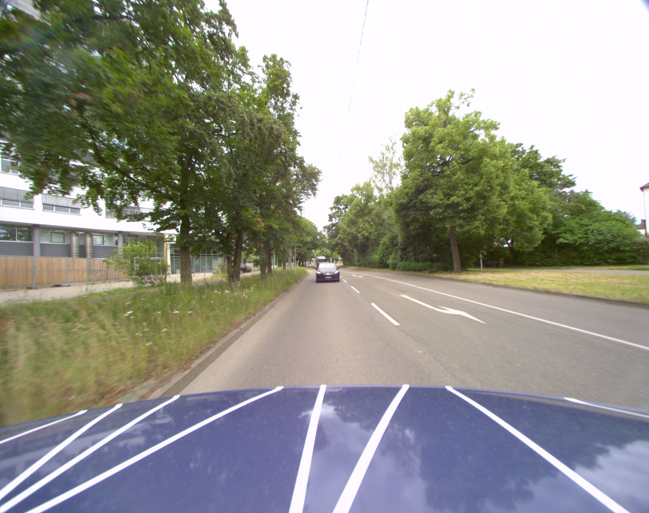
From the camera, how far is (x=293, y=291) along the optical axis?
14337 mm

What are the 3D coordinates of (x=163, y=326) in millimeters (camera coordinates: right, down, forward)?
(-3163, 1378, 4764)

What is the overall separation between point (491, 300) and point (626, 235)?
1900 cm

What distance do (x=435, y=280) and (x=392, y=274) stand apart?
8.94 m

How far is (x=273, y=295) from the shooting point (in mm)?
10770

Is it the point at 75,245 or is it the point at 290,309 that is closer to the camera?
the point at 290,309

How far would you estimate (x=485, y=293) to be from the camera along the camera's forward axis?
36.3 ft

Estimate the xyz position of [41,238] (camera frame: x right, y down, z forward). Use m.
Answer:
(-32.36, -2.08, 28.01)

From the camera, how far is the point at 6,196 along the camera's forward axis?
25527mm

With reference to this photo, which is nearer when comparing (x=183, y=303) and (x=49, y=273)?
(x=183, y=303)

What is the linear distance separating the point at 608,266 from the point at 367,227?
23789 mm

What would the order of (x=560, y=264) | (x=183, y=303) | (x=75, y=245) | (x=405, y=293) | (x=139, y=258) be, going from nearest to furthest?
(x=183, y=303)
(x=405, y=293)
(x=139, y=258)
(x=560, y=264)
(x=75, y=245)

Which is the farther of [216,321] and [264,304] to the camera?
[264,304]

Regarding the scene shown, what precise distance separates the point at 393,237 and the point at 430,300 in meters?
19.7

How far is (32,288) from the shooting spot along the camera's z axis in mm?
16161

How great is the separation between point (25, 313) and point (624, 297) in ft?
54.4

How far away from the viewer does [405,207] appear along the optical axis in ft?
59.4

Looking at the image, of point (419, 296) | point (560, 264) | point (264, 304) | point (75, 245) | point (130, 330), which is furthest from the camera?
point (75, 245)

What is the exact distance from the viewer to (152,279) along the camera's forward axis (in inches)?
625

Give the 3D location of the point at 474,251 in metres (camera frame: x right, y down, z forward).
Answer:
(12.36, -0.41, 20.18)

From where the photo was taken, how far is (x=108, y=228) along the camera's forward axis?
32552mm

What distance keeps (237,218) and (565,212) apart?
97.5ft

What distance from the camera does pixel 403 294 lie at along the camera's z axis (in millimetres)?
11853
